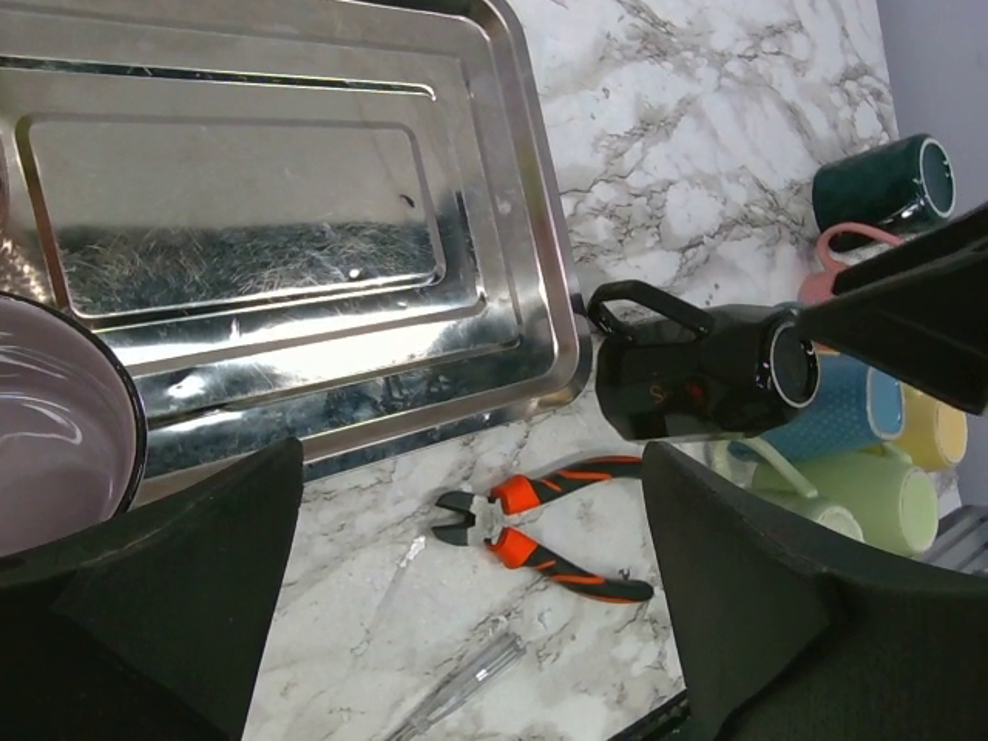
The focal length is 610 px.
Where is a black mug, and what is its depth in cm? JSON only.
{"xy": [726, 371], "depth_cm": 32.2}
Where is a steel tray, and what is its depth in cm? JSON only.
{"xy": [289, 199], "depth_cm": 29.2}
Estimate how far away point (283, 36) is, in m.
0.297
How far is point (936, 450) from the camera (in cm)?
43.0
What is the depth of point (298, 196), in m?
0.295
